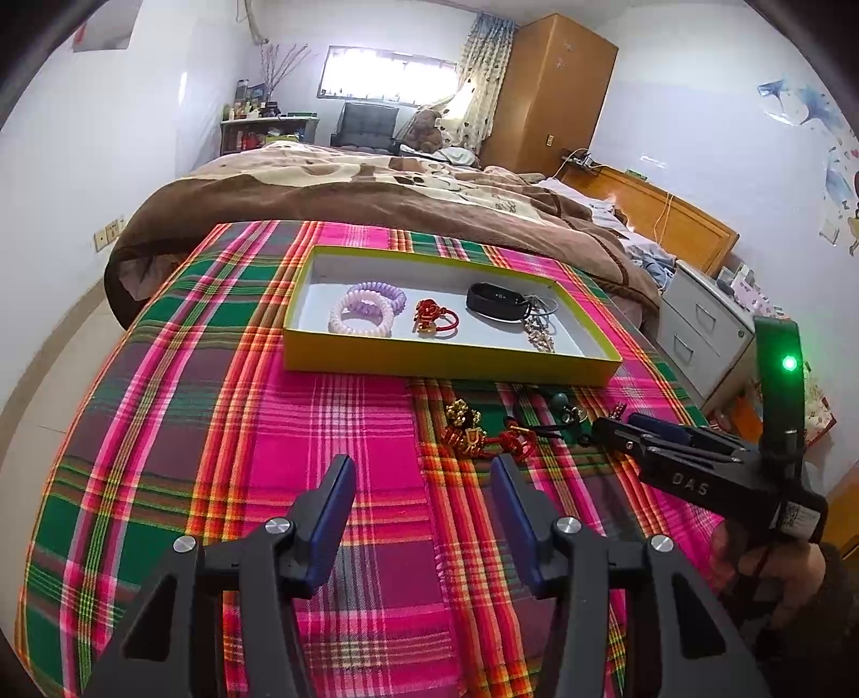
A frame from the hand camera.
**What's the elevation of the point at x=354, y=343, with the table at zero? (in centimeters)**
~2.8 centimetres.

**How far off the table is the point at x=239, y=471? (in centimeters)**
~0.0 centimetres.

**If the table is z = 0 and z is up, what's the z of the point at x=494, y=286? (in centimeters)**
~1.8 centimetres.

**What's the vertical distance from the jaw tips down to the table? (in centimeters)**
~4.8 centimetres.

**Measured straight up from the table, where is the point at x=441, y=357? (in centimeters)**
~2.2 centimetres.

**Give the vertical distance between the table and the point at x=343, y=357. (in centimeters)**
~1.6 centimetres.

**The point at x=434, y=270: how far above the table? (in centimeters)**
~1.7 centimetres.

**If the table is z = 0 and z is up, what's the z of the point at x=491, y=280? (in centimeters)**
~1.7 centimetres.

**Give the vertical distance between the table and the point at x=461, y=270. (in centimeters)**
~2.2 centimetres.

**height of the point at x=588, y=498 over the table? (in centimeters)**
~0.0 centimetres.

